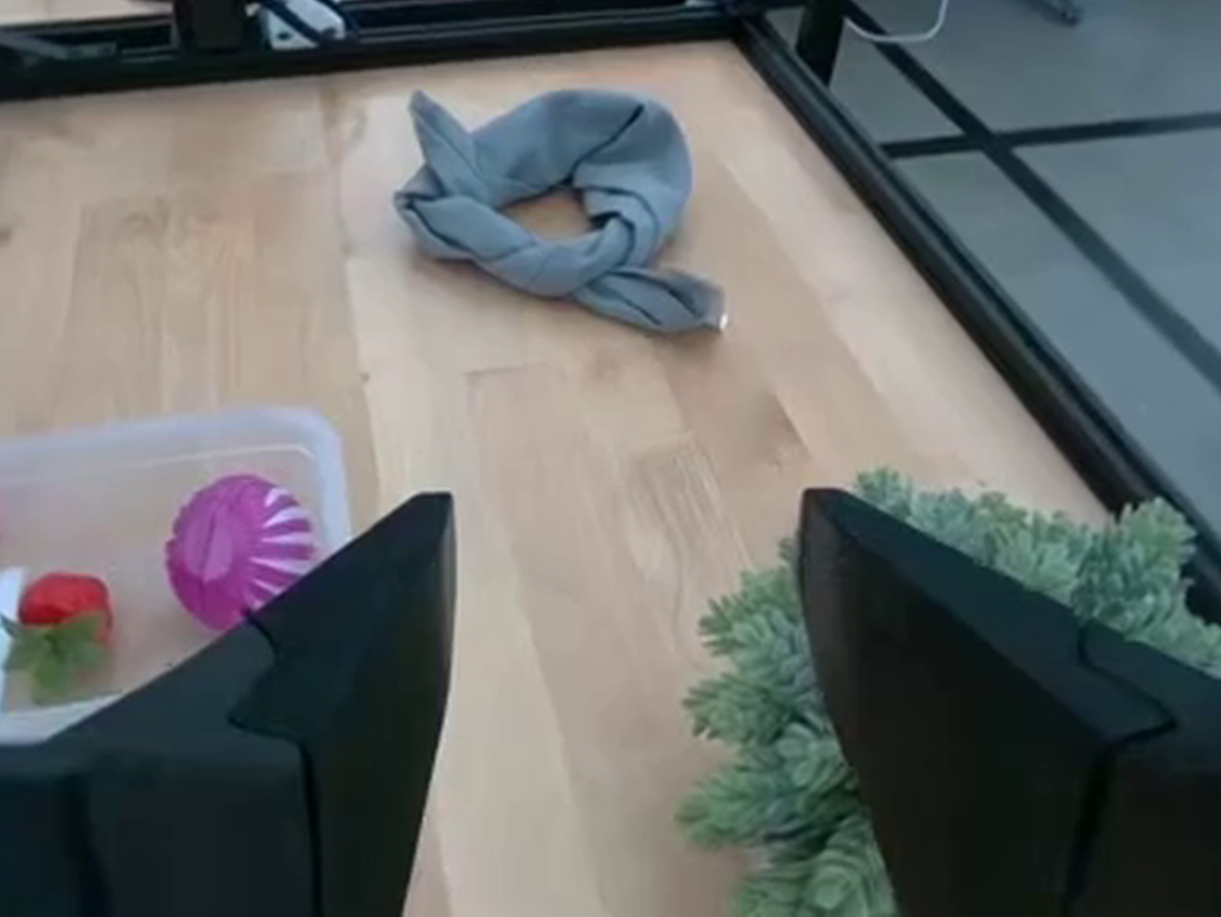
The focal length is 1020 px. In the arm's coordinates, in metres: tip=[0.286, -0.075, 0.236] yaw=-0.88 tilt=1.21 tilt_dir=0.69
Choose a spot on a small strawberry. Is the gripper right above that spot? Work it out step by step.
Small strawberry: at (61, 630)
Where the gripper would land: below the picture
Offset right in the picture ≈ -0.169 m
Offset up in the picture ≈ 0.130 m
Picture right, in the arm's axes = (cos(yaw), sin(yaw)) = (cos(-0.88), sin(-0.88)) = (0.637, -0.771)
Picture up, in the arm's axes = (-sin(yaw), cos(yaw)) = (0.771, 0.637)
Move = offset right × picture right + offset up × picture up = -0.169 × (0.637, -0.771) + 0.130 × (0.771, 0.637) = (-0.007, 0.213) m
Goal = tip + move = (0.286, -0.075) + (-0.007, 0.213) = (0.279, 0.138) m
Distance to move = √((-0.007)² + 0.213²) = 0.213 m
Lined up (within 0.02 m)? 0.213 ≥ 0.02, so no
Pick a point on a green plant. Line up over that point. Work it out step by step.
Green plant: at (777, 805)
Where the gripper would land: below the picture
Offset right in the picture ≈ 0.049 m
Offset up in the picture ≈ 0.041 m
Picture right, in the arm's axes = (cos(yaw), sin(yaw)) = (cos(-0.88), sin(-0.88)) = (0.637, -0.771)
Picture up, in the arm's axes = (-sin(yaw), cos(yaw)) = (0.771, 0.637)
Move = offset right × picture right + offset up × picture up = 0.049 × (0.637, -0.771) + 0.041 × (0.771, 0.637) = (0.063, -0.012) m
Goal = tip + move = (0.286, -0.075) + (0.063, -0.012) = (0.349, -0.087) m
Distance to move = √(0.063² + (-0.012)²) = 0.064 m
Already lined up (within 0.02 m)? 0.064 ≥ 0.02, so no
